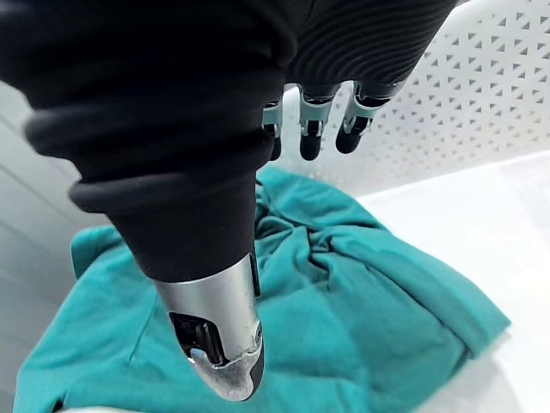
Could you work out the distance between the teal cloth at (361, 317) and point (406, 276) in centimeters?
They're about 4.3 centimetres apart.
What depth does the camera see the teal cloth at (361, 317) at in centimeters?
18.0 centimetres.
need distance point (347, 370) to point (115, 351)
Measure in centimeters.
That's roughly 15.5 centimetres.
